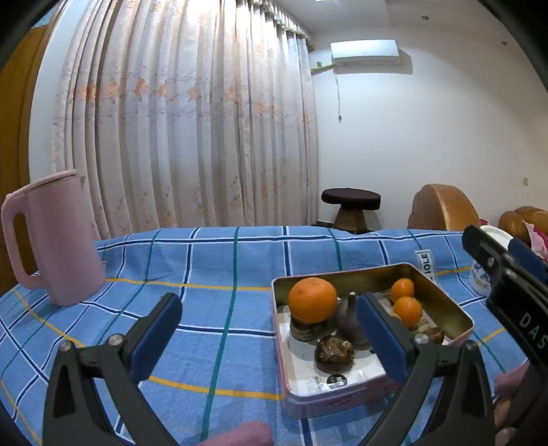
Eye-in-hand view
Prompt: Is the spot at column 225, row 65 or is the large orange near column 312, row 300 the farther one from the camera?
Response: the spot at column 225, row 65

Prompt: between the spot at column 249, row 271 and the pink metal tin near column 442, row 297 which is further from camera
Response: the spot at column 249, row 271

Prompt: How far away does the spot at column 363, row 182 sit from the point where this was shot (centimeters)?
Response: roughly 222cm

